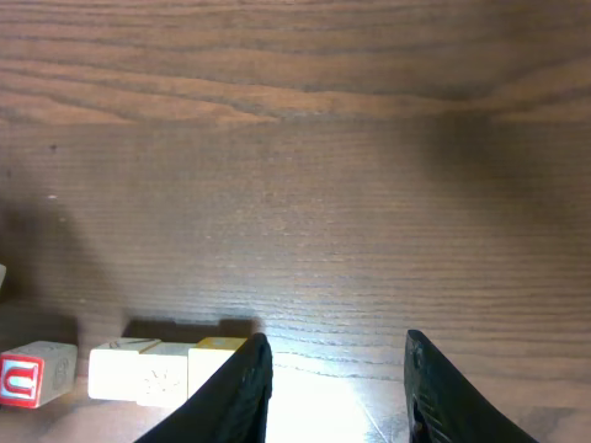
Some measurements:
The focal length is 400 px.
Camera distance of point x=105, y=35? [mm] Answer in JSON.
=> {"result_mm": 294}
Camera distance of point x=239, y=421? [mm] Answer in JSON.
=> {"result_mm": 70}
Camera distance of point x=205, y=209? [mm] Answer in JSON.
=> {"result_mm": 275}
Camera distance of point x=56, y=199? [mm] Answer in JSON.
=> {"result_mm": 293}
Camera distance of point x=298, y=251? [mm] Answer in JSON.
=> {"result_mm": 263}
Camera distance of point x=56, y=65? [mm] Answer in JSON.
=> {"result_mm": 299}
